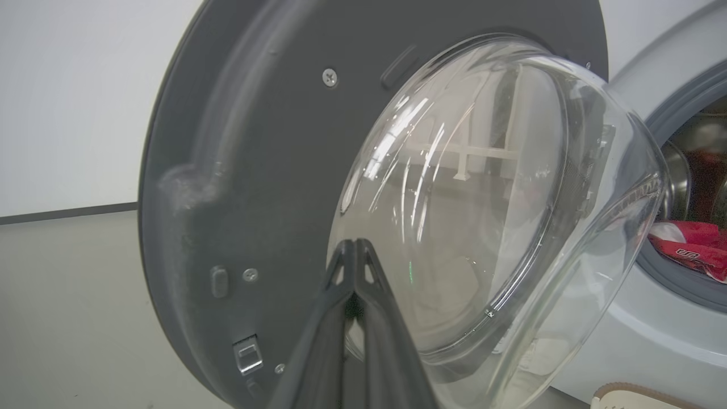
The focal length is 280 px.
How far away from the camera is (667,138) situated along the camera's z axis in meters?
0.302

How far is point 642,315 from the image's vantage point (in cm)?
39.1

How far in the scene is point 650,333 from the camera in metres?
0.388

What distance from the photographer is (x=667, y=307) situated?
374 millimetres

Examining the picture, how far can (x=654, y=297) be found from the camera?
0.382 metres

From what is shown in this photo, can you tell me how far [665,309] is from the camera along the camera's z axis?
14.80 inches

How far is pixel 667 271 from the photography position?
365 mm

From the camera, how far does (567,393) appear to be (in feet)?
1.692
